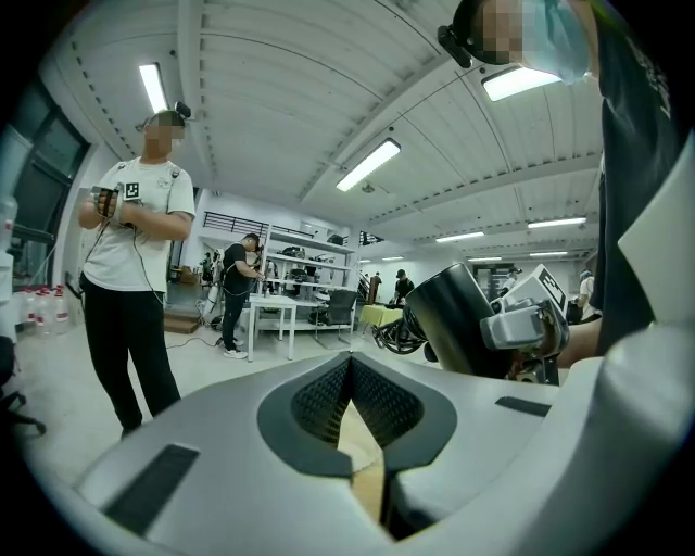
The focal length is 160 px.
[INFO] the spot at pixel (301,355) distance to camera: 225 centimetres.
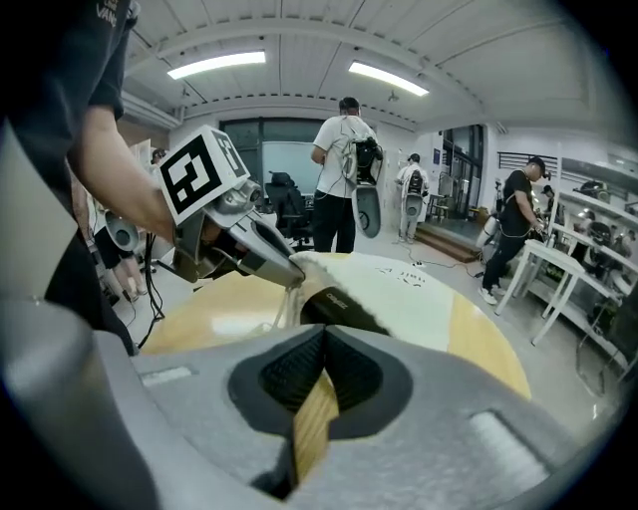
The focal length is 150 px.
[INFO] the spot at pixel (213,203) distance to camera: 12 centimetres.
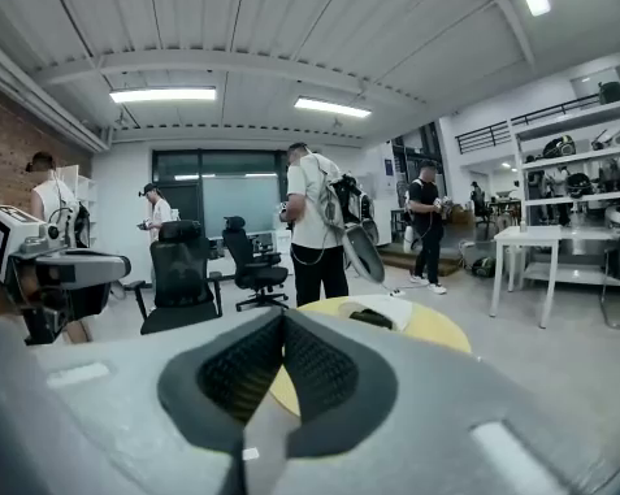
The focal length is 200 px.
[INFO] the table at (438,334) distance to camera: 58 centimetres.
